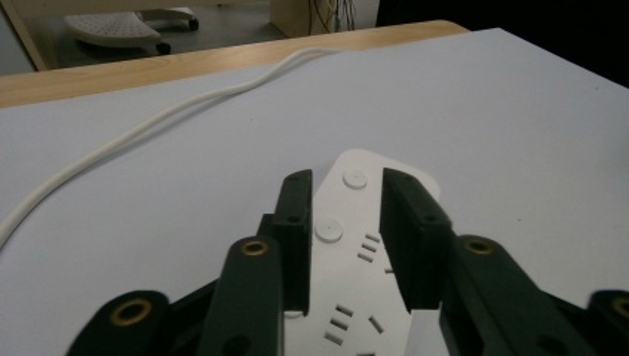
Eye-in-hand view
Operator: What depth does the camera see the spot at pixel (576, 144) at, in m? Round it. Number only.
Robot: 0.31
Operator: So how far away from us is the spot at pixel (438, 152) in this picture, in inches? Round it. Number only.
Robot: 11
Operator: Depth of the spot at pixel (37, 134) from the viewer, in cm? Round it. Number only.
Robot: 23
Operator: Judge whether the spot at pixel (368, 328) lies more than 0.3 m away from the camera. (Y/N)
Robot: N
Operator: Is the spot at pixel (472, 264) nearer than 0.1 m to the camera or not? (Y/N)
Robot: Y
